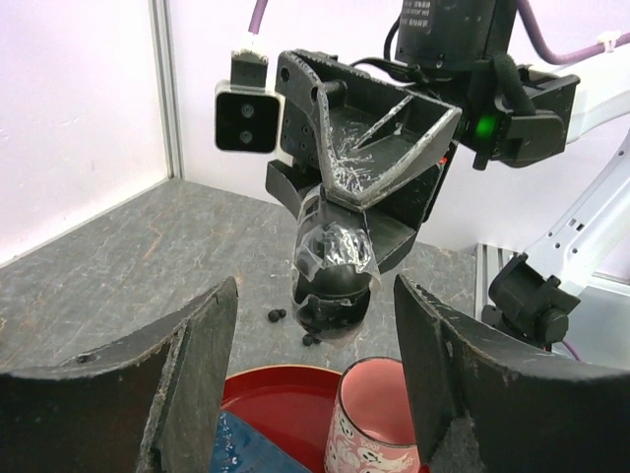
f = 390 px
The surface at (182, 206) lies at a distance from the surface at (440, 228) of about 54.2 cm.
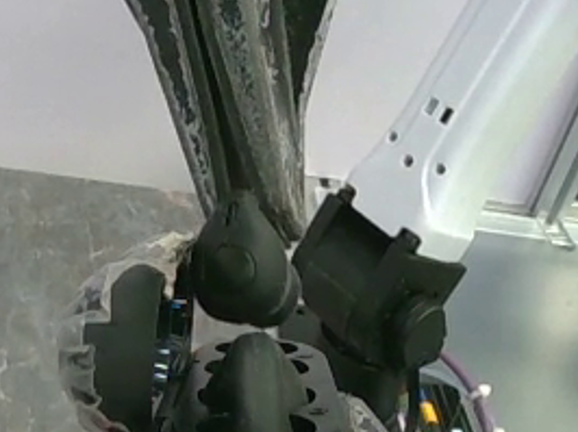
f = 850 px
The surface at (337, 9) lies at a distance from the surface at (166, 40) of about 61.4 cm.
